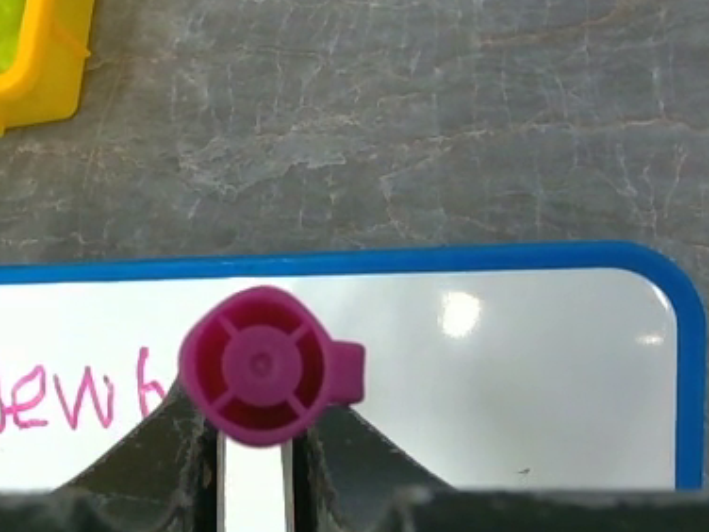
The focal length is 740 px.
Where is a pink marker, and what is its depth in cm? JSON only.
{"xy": [263, 368], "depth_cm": 8.3}
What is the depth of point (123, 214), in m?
0.416
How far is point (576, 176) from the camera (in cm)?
32.1
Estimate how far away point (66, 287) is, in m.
0.232
